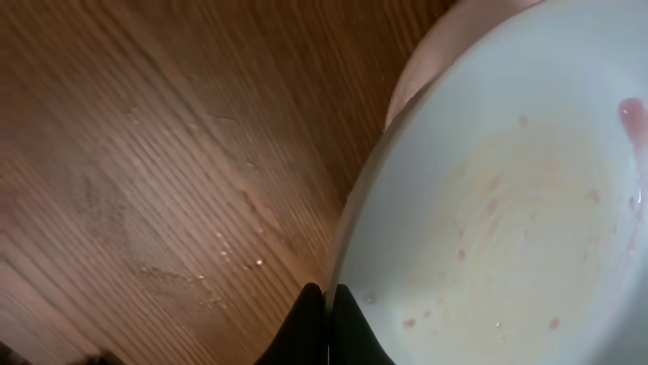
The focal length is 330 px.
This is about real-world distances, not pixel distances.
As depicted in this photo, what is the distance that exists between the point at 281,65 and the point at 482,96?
0.12 meters

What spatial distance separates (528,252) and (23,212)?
0.30m

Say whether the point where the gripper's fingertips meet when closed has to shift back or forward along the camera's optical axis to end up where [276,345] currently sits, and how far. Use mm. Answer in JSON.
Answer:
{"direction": "back", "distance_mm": 34}

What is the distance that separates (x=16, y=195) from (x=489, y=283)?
28.7 centimetres

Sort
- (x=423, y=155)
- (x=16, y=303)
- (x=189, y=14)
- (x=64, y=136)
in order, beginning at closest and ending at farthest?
(x=423, y=155) < (x=189, y=14) < (x=64, y=136) < (x=16, y=303)

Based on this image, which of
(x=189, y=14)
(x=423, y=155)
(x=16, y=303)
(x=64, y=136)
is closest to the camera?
(x=423, y=155)

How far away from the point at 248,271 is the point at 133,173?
10.6 cm

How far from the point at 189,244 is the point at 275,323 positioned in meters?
0.10

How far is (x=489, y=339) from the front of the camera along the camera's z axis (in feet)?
0.44

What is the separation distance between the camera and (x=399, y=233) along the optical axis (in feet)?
0.36

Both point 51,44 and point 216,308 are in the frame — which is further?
point 216,308

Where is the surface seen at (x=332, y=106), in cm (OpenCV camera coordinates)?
(0.4, -4.6, 19.9)

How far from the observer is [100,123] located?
199 mm

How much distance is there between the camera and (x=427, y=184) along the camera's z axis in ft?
0.35

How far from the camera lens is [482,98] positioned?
0.10 meters

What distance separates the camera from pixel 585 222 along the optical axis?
0.436ft

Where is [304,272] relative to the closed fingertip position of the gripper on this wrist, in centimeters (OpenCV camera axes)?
(-1.5, 3.4, 15.7)

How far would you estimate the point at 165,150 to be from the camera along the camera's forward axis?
0.679 ft

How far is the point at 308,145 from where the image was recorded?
0.21 metres

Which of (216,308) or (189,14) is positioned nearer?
(189,14)

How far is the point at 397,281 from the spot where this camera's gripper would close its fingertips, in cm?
3.1

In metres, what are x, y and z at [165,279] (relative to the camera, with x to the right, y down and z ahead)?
(-0.123, 0.074, 0.251)

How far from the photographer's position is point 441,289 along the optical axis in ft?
0.39

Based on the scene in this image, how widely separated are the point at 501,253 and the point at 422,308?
3.7cm

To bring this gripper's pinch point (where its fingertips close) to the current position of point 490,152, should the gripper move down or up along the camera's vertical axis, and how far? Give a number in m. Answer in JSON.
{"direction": "up", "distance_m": 0.044}

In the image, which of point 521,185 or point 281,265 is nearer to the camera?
point 521,185

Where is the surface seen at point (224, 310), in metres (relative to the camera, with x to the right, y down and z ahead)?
(-0.082, 0.103, 0.266)
